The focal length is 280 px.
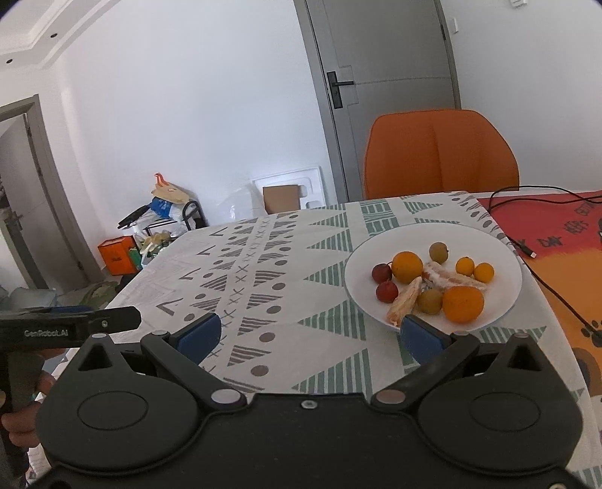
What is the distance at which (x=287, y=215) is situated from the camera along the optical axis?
0.596 m

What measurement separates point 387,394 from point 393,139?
77.4cm

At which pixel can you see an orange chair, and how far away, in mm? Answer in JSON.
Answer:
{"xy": [440, 154], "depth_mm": 731}

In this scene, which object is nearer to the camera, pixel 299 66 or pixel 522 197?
pixel 522 197

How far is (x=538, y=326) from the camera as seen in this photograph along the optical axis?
0.672ft

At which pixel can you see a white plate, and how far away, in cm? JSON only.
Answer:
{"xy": [504, 248], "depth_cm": 27.5}

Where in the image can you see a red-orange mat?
(564, 241)

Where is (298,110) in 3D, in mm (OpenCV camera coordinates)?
(-66, -841, 1557)

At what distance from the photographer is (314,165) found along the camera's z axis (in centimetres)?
172.1

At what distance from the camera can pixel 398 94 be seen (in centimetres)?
142.1

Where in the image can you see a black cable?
(542, 278)

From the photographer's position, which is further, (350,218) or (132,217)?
(132,217)

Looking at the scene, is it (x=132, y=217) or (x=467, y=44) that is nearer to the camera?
(x=467, y=44)

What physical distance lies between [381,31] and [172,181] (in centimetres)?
175.5

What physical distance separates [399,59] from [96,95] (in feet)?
7.460

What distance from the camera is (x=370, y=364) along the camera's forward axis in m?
0.240

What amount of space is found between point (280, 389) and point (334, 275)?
0.573 ft

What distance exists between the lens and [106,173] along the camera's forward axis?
188.2 centimetres

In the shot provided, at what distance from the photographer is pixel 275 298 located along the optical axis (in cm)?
35.7

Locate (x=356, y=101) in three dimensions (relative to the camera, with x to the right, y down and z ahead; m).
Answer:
(0.274, -0.870, 1.480)

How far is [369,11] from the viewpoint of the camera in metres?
1.175
